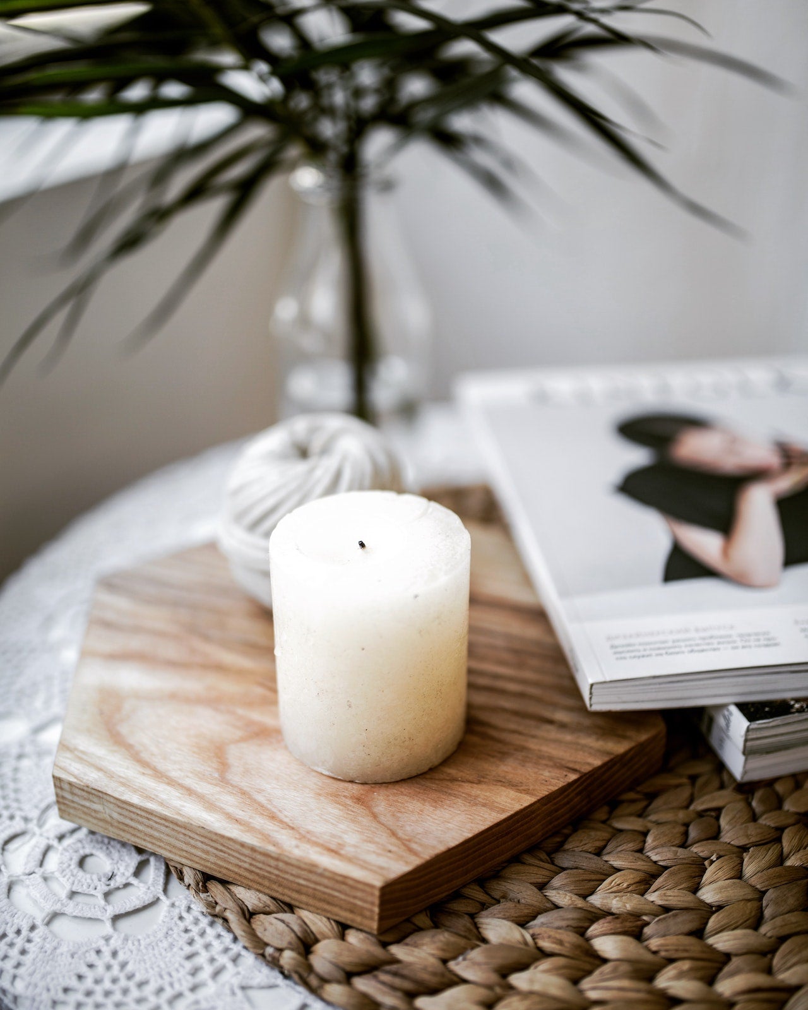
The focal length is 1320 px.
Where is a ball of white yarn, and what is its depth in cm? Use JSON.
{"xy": [296, 483], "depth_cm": 51.8}
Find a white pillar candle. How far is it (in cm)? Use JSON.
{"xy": [371, 632], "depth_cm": 43.8}
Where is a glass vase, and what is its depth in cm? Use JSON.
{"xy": [351, 305], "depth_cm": 70.1}
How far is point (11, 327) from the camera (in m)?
0.682
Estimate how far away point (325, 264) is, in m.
0.703
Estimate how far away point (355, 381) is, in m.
0.704
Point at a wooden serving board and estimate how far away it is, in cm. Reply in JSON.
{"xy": [301, 822], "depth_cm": 44.6}
